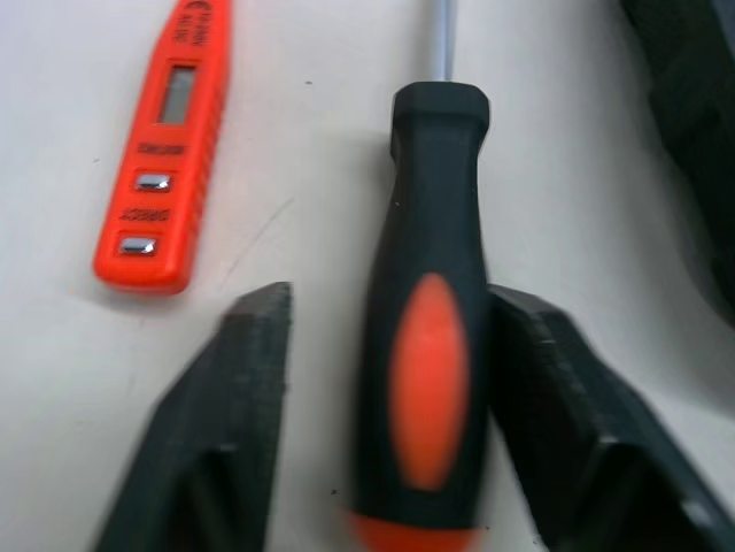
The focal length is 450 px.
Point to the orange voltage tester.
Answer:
[167, 151]

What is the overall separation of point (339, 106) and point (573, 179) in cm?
6.5

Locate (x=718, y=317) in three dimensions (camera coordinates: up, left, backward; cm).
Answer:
(-1.0, -8.2, -10.5)

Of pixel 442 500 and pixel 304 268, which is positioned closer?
pixel 442 500

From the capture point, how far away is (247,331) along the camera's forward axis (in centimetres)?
7.3

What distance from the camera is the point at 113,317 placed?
0.337 feet

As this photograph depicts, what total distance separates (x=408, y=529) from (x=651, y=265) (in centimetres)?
8.5

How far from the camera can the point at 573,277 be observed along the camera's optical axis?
0.348 ft

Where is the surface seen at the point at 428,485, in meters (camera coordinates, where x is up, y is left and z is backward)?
(-0.036, -0.010, -0.077)

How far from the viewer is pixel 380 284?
0.095 metres

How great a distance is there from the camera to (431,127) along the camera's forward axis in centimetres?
10.2

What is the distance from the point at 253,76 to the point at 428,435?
10.6 cm

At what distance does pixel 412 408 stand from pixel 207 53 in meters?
0.102

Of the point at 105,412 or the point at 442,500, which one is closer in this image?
the point at 442,500

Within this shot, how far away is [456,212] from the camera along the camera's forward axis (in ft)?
0.314

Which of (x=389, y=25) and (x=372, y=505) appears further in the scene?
(x=389, y=25)

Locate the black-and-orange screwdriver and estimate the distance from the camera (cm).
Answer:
(425, 345), 8.3 cm

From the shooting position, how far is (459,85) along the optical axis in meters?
0.106

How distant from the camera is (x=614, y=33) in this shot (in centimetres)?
13.7
